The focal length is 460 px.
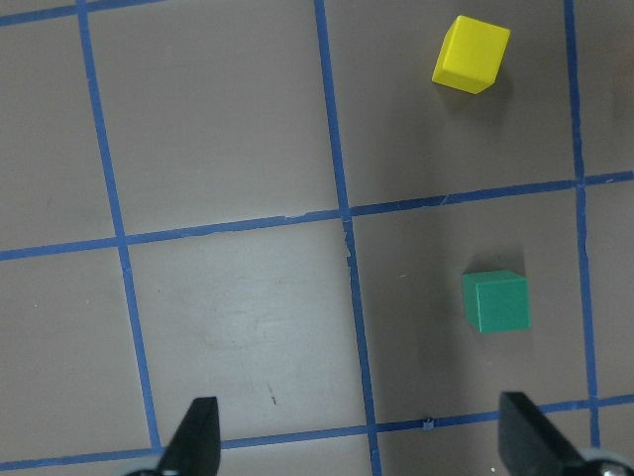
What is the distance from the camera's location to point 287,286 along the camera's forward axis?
1.618ft

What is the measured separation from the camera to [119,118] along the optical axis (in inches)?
18.86

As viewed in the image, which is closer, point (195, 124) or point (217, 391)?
point (195, 124)

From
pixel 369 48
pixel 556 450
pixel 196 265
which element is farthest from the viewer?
pixel 196 265

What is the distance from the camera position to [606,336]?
0.488m

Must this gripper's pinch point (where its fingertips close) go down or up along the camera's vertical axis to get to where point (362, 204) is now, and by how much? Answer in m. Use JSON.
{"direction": "up", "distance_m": 0.092}

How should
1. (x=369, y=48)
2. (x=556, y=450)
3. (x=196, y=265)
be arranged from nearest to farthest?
(x=556, y=450) → (x=369, y=48) → (x=196, y=265)

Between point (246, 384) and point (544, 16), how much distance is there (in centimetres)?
49.2

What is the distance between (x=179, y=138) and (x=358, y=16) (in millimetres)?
221

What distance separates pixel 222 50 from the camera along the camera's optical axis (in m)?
0.468

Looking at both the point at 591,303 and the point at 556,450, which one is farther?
the point at 591,303

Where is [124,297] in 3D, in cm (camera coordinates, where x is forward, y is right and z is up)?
(50.0, -21.5, -6.6)

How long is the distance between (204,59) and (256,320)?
11.00 inches

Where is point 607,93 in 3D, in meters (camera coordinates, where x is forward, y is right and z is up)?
(0.461, 0.289, 0.145)

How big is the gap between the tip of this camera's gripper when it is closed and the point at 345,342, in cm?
34.2

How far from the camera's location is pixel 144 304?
50.0 cm

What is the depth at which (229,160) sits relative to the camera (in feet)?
1.577

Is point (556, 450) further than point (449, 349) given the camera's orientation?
No

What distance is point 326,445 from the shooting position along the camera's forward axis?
1.678ft

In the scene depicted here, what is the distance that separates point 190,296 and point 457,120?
0.336 m

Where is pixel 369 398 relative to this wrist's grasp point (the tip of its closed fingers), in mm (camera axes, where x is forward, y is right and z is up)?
(343, 40, -118)

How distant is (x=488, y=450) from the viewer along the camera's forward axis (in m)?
0.506

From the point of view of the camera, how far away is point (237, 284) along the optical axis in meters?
0.495

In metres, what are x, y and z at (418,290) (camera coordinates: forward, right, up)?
(0.489, 0.104, -0.056)

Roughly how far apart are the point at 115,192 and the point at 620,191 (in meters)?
0.528

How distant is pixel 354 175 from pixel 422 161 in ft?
0.236

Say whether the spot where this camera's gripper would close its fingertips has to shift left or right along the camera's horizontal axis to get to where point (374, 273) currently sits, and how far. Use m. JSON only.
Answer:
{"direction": "right", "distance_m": 0.045}
